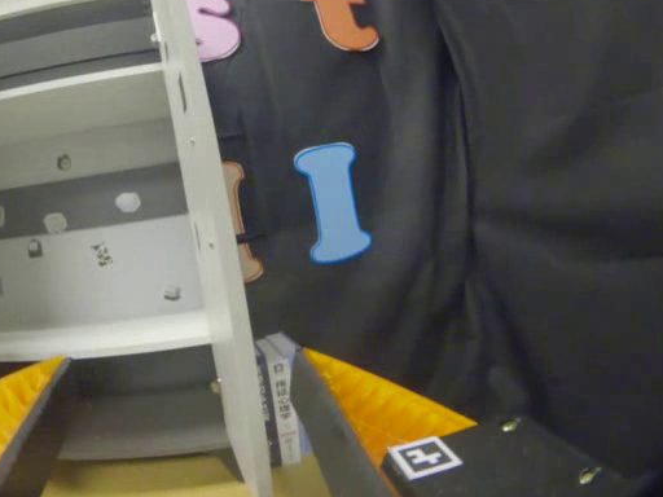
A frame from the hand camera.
the point at (145,192) vs the point at (317,304), which is further away
The point at (317,304)
How much distance separates the camera from the point at (8,303)?
691 mm
How far is the point at (509,55) from me, looking through this camera?
782 mm
